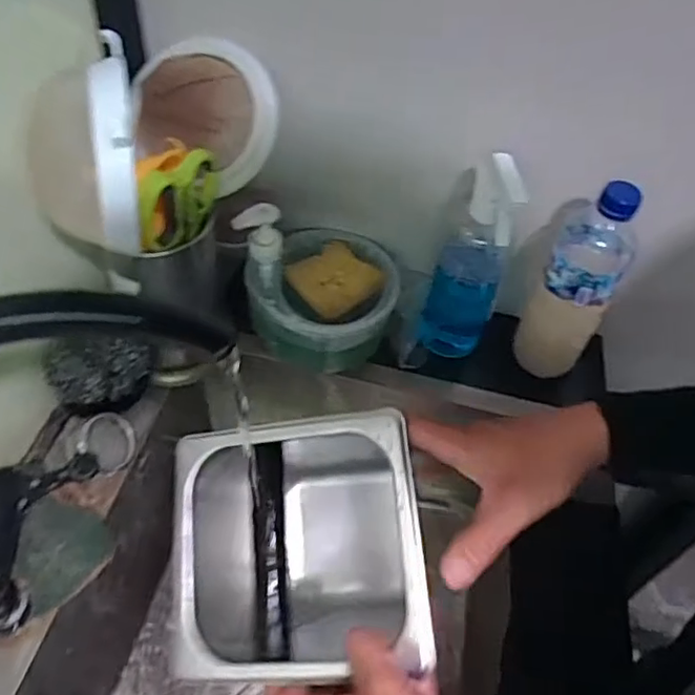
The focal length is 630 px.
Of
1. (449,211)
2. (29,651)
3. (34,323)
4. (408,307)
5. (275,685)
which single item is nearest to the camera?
(34,323)

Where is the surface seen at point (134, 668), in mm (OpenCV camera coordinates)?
(-210, 311, 655)

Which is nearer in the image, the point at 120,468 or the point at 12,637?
the point at 12,637

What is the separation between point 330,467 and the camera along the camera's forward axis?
56.9 centimetres

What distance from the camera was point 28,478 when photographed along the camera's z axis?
0.49m

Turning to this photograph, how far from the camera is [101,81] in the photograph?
0.40 m

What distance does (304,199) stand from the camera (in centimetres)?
65.0

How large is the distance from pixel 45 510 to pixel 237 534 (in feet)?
0.49

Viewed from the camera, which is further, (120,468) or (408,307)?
(408,307)

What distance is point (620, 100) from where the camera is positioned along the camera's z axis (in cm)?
50.2

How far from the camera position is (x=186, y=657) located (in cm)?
44.0

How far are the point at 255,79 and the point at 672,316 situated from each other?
0.49 meters

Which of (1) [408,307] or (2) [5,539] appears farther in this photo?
(1) [408,307]

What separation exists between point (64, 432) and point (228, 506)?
180 millimetres

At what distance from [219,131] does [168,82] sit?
2.29 inches

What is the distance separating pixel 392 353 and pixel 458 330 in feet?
0.24

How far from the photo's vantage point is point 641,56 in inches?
18.24

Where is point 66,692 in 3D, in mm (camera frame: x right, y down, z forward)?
(-264, 318, 624)

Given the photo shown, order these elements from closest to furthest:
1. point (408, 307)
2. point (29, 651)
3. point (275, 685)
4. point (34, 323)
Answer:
point (34, 323), point (275, 685), point (29, 651), point (408, 307)

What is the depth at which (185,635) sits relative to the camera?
44.3 centimetres

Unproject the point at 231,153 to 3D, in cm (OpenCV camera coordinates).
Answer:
(-10.1, -16.9, 52.7)

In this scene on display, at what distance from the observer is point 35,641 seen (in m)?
0.48

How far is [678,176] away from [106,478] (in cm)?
56.6
